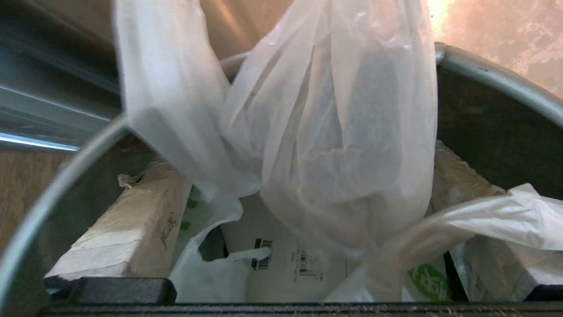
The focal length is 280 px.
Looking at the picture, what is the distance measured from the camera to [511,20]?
14.55 inches

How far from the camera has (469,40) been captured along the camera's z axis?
1.221ft

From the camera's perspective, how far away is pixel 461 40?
0.373 metres

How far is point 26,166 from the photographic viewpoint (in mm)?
401

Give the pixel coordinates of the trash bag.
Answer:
(334, 145)

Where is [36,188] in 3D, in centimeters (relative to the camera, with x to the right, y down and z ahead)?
(-35.0, 4.0, 40.1)

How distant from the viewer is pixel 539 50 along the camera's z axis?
0.369m

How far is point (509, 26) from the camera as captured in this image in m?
0.370

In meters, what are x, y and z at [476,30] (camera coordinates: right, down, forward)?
(0.256, -0.173, 0.372)

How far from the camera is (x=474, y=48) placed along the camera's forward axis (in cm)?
37.2

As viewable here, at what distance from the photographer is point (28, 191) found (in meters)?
0.401
